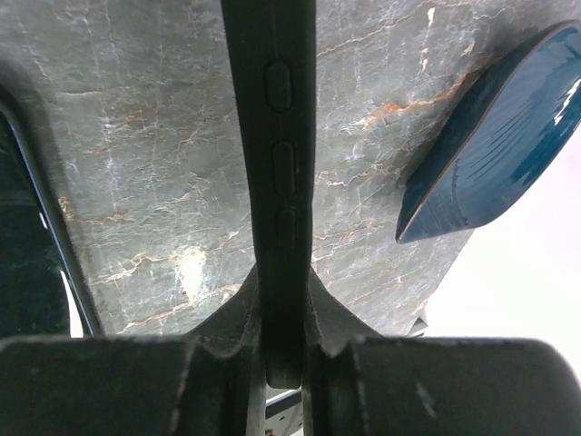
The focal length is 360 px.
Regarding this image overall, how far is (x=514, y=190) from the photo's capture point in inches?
11.61

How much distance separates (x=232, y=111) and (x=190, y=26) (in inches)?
1.38

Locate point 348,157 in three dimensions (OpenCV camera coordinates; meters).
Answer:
(0.034, -0.035, 0.202)

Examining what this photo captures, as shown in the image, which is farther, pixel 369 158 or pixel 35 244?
pixel 369 158

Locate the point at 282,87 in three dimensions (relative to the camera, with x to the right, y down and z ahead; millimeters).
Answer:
(-1, -20, 54)

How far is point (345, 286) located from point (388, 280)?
6.5 centimetres

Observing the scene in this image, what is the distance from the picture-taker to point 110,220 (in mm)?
141

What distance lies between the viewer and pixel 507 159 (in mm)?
259

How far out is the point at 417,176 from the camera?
9.41 inches

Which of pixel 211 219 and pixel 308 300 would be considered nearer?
pixel 308 300

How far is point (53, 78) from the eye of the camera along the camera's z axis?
4.13 inches

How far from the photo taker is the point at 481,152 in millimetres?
234

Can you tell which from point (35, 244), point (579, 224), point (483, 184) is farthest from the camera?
point (579, 224)

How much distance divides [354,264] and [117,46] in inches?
8.52

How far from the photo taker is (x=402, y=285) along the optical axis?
360mm

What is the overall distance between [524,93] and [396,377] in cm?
25.1

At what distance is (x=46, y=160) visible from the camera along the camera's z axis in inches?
4.50

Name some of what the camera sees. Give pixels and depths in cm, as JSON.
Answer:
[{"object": "phone", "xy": [277, 136], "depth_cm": 5.9}]
